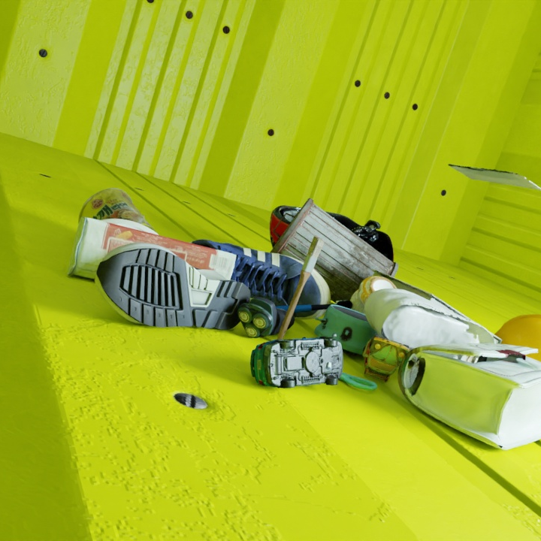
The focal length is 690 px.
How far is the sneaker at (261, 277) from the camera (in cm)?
102.6
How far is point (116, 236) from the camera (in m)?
0.910
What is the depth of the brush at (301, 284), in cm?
87.7
